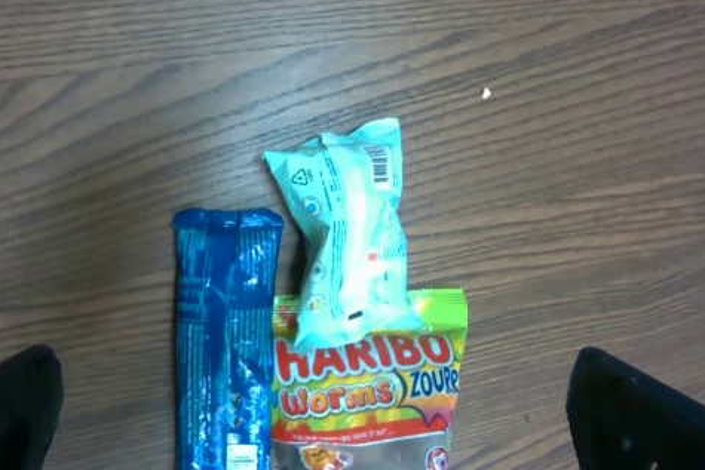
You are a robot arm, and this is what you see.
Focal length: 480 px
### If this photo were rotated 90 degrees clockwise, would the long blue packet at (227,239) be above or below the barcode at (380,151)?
above

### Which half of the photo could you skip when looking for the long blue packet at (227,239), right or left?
right

